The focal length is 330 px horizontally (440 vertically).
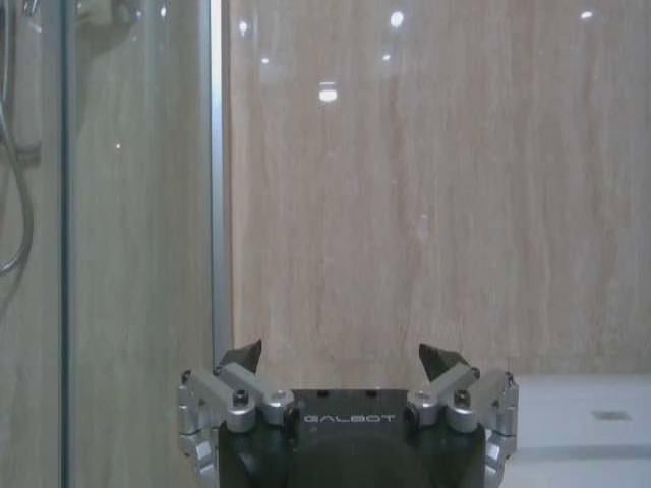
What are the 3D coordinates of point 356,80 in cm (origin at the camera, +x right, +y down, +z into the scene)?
(5.5, -28.7, 72.8)

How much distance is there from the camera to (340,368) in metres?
0.680

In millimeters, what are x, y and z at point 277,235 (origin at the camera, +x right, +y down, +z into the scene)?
(-118, -28, 708)

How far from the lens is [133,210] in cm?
62.8

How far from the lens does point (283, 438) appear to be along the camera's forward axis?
0.117 meters

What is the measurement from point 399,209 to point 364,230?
3.18 inches

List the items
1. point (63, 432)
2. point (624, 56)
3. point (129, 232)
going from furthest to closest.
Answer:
point (624, 56) → point (129, 232) → point (63, 432)

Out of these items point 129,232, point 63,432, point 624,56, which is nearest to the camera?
point 63,432

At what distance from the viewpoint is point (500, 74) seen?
28.22 inches

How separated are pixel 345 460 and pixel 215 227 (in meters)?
0.608

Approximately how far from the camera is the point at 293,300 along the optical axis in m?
0.695

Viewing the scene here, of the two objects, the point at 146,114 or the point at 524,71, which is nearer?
the point at 146,114

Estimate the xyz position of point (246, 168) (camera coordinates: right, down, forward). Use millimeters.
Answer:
(-187, -139, 718)

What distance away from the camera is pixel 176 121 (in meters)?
0.653

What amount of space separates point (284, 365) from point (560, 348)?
0.567 metres

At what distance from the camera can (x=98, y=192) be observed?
0.653m

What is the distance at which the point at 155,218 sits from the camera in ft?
1.975

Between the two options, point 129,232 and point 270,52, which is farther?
point 270,52

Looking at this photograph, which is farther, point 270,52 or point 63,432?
point 270,52

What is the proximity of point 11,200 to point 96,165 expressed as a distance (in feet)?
0.666

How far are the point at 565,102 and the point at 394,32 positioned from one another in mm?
388

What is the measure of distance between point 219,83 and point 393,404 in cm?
66.3

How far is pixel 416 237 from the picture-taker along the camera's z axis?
0.693 metres
